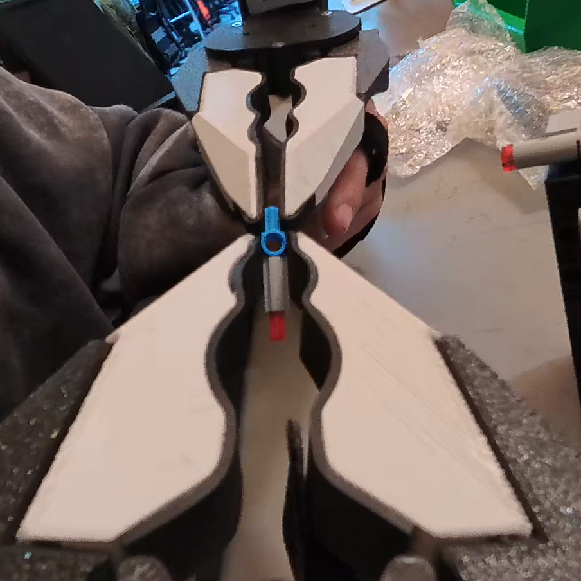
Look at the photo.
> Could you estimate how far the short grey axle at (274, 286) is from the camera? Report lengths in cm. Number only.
14.1
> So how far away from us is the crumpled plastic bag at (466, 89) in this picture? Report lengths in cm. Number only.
41.2
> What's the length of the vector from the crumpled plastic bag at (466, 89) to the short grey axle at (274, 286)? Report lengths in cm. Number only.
34.5
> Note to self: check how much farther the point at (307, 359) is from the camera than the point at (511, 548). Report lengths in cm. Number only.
5.0
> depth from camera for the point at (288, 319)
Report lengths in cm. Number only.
32.9
